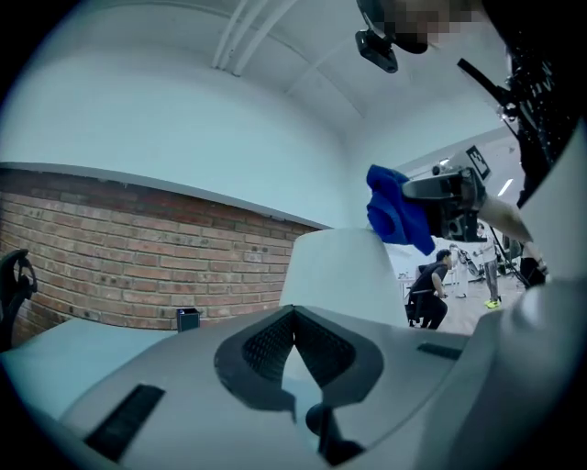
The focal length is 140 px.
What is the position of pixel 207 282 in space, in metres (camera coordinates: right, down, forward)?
(-0.436, 0.237, 0.628)

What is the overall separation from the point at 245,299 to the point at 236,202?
0.550 metres

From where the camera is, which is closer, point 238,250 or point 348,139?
point 238,250

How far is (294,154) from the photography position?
105.6cm

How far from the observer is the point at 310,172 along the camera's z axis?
3.735ft

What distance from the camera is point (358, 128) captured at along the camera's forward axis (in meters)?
1.630

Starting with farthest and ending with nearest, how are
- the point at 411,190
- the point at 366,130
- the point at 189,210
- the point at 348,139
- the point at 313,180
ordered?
1. the point at 348,139
2. the point at 366,130
3. the point at 313,180
4. the point at 189,210
5. the point at 411,190

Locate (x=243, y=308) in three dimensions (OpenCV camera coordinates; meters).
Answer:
(-0.279, 0.414, 0.710)

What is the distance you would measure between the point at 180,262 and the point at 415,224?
838 mm

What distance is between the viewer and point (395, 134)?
4.115 ft

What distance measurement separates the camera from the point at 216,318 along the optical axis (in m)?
0.609

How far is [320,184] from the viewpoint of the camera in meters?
1.192

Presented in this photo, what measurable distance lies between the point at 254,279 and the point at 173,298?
44.5 centimetres

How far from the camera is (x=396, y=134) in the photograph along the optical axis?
1.246 metres

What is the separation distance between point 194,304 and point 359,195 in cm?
180.0

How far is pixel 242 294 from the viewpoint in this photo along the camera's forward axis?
729mm

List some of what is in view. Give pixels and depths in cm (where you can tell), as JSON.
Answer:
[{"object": "shade", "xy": [336, 266]}, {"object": "cloth", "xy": [397, 216], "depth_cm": 15.5}]

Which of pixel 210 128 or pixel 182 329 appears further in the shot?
pixel 210 128
